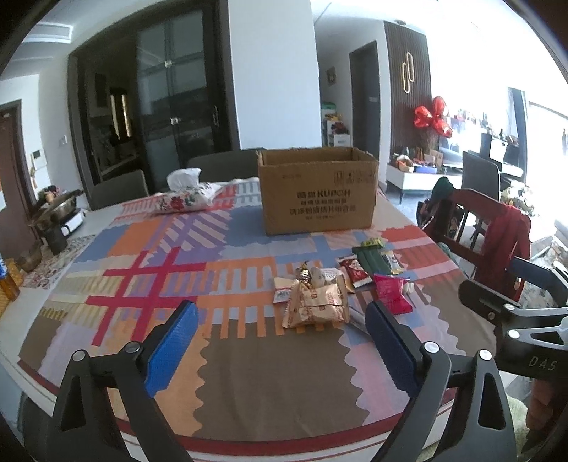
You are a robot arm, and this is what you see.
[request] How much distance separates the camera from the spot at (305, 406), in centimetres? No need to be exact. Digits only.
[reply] 17
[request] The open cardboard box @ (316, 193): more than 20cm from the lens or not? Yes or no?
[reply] Yes.
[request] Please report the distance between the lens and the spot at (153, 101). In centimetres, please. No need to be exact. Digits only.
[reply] 122
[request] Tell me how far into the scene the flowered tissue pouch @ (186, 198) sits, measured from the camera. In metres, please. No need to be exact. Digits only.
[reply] 0.57
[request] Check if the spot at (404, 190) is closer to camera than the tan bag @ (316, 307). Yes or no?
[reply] No.
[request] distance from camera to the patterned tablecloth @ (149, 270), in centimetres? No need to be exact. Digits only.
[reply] 38
